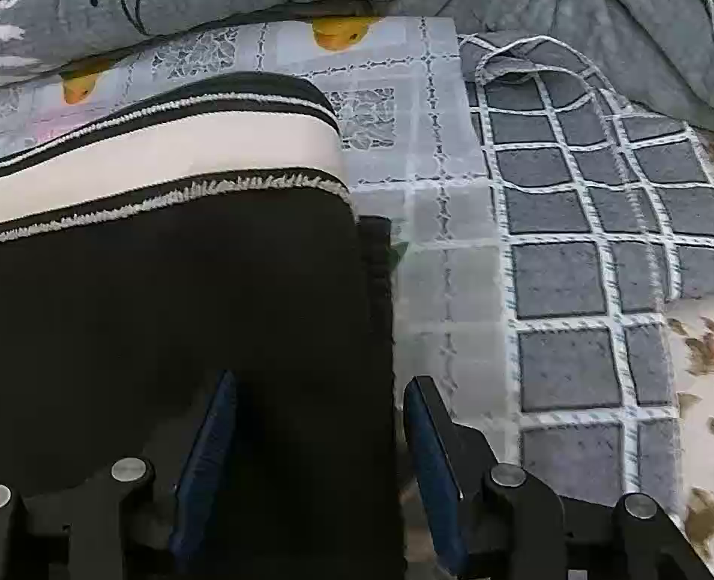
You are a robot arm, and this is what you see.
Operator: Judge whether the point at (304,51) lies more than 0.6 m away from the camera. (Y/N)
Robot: N
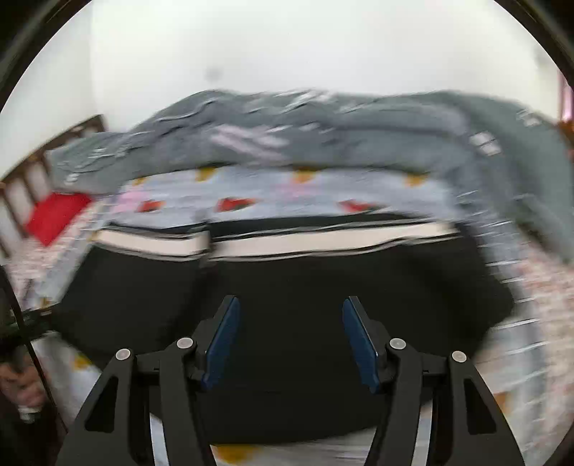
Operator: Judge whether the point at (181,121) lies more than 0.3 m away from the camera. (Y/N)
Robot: Y
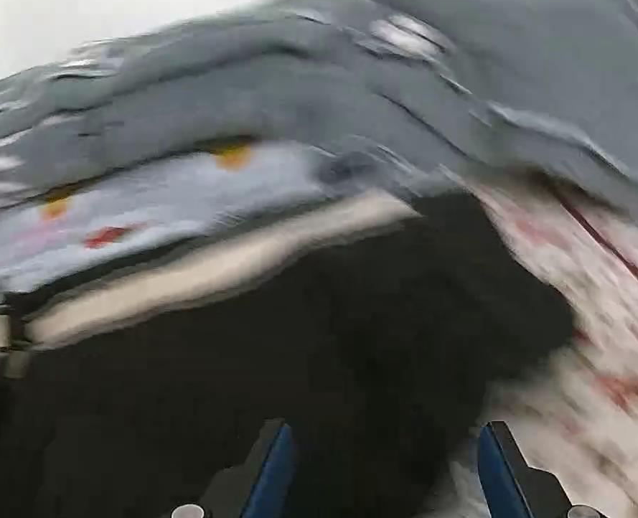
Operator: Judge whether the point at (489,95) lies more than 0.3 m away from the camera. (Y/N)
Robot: Y
